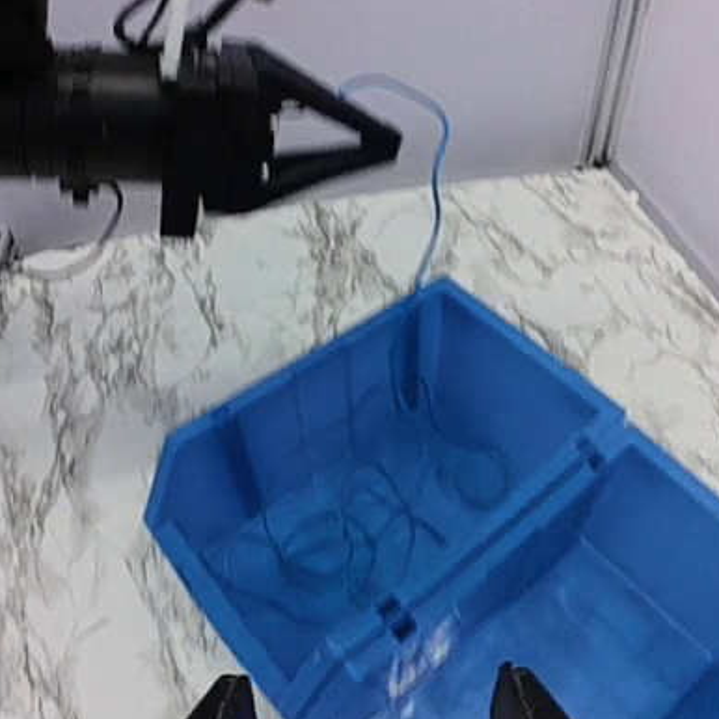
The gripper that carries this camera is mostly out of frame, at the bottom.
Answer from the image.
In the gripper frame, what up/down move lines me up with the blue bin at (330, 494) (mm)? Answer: 171 millimeters down
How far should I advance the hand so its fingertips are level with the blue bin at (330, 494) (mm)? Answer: about 291 millimeters
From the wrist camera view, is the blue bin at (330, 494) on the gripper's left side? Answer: yes
